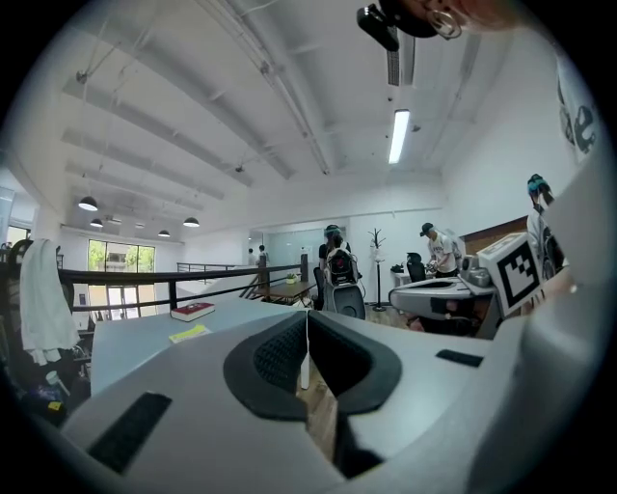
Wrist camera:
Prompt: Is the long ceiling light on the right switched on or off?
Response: Switched on

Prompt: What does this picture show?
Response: A wide-angle view from a gripper in a bright white room with a table, a dark railing, hanging lamps and several people working in the background.

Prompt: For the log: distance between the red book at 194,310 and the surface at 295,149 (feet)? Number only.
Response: 11.7

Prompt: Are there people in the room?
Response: Yes, several people can be seen in the room.

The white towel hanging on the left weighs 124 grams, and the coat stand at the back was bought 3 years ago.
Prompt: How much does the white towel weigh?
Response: 124 grams

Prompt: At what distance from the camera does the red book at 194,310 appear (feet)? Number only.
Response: 2.5

